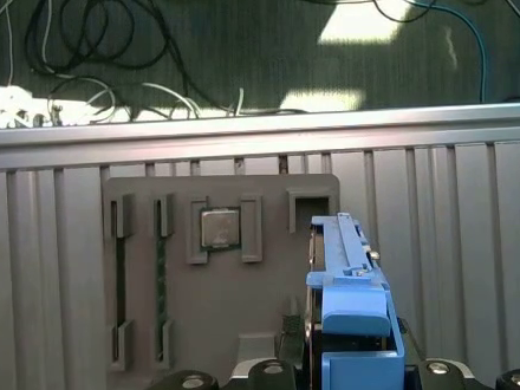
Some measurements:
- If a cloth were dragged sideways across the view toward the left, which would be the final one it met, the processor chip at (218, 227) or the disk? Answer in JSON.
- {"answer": "the processor chip"}
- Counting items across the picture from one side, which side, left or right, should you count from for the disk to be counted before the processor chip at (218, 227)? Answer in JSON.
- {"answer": "right"}
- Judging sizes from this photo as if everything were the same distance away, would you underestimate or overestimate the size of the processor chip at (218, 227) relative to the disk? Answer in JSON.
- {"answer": "underestimate"}
